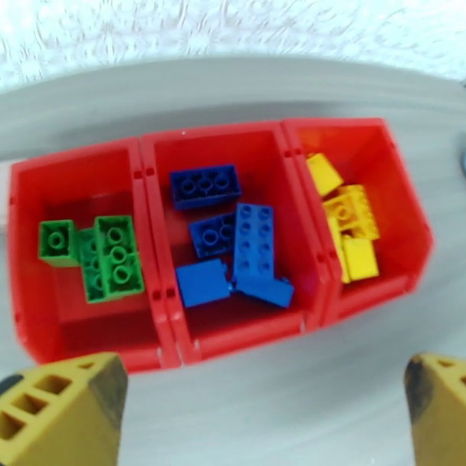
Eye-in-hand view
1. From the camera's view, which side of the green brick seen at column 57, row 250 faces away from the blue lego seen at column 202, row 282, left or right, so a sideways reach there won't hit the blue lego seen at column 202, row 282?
left
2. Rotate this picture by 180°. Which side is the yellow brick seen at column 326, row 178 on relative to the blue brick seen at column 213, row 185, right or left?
left
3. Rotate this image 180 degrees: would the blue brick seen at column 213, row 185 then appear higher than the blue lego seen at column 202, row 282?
no
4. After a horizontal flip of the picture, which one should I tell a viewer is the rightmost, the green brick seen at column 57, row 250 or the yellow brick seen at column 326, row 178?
the green brick
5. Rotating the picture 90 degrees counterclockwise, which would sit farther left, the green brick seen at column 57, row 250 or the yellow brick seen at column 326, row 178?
the yellow brick
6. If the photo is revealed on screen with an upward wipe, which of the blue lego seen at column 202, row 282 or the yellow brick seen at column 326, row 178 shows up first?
the blue lego
